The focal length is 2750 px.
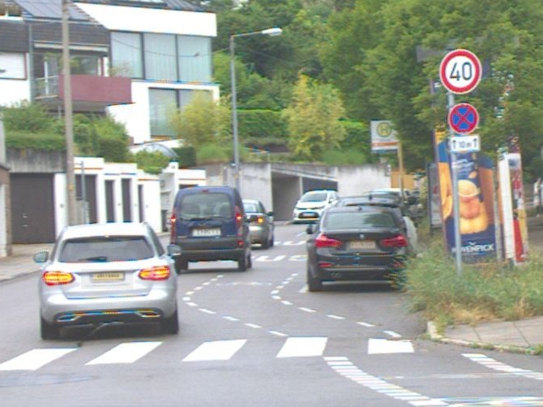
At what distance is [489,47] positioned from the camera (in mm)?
39926

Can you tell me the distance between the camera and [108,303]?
34.1 m

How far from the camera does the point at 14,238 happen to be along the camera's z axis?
73.9m

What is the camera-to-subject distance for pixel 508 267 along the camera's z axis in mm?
40370

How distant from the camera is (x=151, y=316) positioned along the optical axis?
34347 millimetres

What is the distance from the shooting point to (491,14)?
40.5m

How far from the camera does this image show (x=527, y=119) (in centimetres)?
3944
